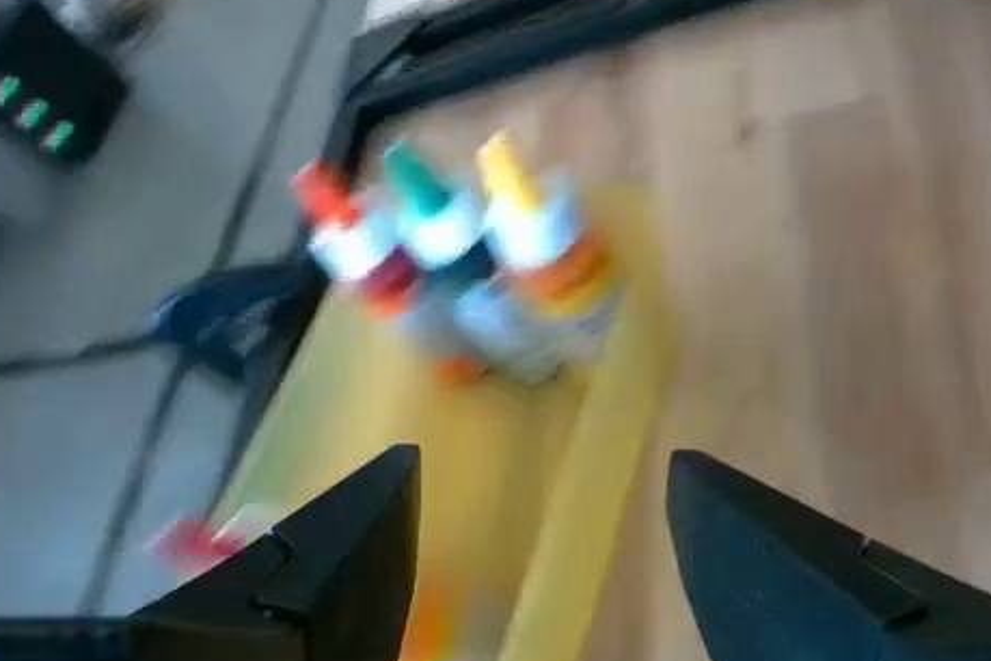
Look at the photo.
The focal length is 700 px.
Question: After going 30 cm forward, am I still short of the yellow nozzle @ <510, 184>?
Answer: No.

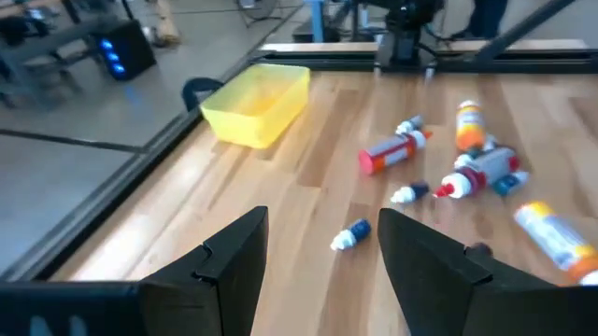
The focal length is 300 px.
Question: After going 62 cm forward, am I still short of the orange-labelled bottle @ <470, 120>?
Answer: No.

